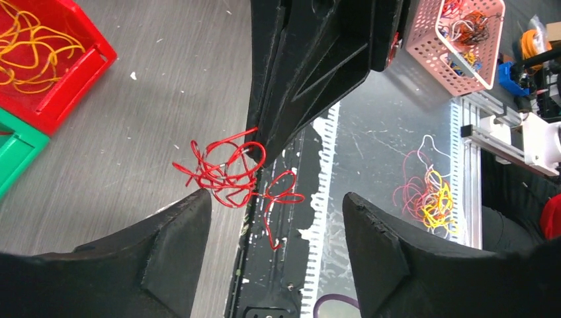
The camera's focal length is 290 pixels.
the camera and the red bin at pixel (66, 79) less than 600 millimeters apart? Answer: yes
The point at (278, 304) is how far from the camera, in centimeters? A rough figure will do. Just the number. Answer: 41
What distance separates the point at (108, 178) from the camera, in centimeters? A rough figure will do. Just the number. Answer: 34
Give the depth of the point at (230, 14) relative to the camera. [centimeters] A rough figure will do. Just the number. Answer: 45
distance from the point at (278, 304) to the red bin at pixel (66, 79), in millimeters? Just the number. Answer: 385
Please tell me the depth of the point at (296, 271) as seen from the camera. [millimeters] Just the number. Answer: 435
